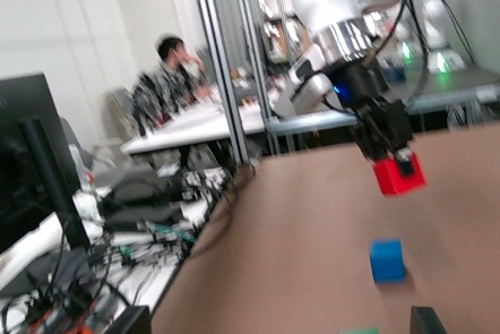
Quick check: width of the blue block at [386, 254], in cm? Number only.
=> 4.6
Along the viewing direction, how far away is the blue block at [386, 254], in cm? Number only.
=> 66.9
